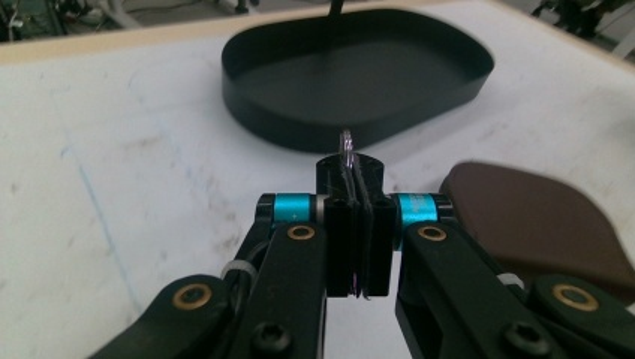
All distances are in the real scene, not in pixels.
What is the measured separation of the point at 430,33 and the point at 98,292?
0.41m

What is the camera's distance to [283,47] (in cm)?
32.3

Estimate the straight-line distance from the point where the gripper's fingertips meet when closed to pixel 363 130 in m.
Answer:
0.13

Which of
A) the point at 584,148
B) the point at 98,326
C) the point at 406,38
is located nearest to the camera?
the point at 98,326

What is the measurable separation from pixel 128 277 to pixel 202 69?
0.20 m

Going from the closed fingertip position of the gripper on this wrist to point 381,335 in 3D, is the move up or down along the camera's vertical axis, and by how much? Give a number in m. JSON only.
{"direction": "down", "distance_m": 0.071}

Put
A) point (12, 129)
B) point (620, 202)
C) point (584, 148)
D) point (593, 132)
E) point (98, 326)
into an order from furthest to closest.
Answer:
point (593, 132) → point (584, 148) → point (620, 202) → point (12, 129) → point (98, 326)

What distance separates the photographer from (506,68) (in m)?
0.41

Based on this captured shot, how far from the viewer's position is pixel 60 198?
0.18m

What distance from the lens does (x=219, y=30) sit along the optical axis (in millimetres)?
342

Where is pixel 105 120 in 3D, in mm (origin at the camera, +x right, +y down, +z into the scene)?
(-151, -42, 229)

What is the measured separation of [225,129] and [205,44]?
0.13m

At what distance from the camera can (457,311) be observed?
0.172ft

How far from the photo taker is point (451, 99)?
29.6 centimetres

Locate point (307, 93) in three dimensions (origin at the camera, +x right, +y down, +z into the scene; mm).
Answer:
(-9, -77, 291)

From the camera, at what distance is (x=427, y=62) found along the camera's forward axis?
0.38 metres

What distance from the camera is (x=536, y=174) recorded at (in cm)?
22.9

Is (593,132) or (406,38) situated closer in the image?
(593,132)

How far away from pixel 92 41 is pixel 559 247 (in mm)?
394

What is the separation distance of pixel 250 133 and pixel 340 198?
0.17 meters

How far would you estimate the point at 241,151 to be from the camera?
23.1cm

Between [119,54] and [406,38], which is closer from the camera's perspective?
[119,54]

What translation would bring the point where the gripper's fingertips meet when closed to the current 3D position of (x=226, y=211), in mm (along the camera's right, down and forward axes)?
(-64, 12, 82)

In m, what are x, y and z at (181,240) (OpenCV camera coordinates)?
(-0.075, 0.033, 0.179)

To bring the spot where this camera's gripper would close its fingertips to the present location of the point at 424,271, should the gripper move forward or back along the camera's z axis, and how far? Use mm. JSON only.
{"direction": "back", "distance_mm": 48}

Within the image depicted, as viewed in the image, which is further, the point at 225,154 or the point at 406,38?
the point at 406,38

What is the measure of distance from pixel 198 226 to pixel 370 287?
0.427 feet
